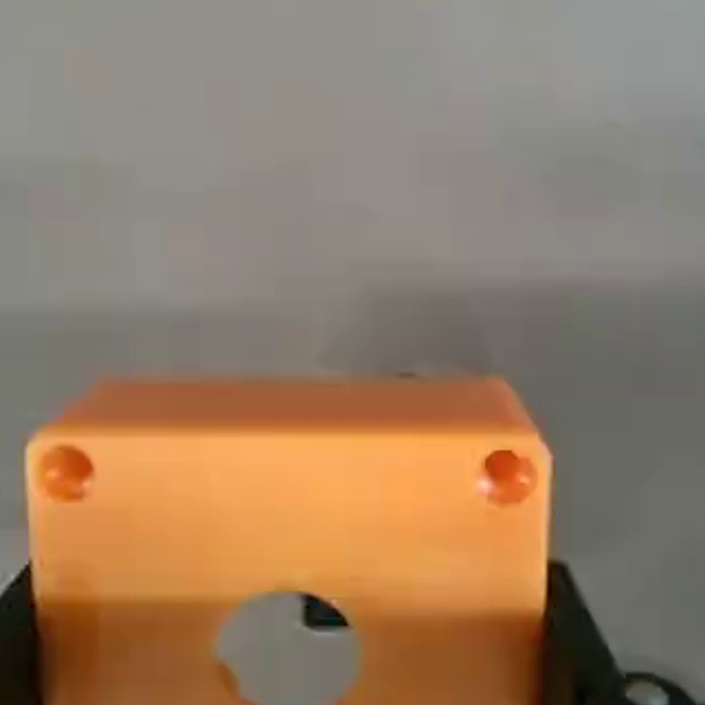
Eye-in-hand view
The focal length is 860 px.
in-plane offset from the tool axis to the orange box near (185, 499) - left by 1.5 cm; up by 2.7 cm
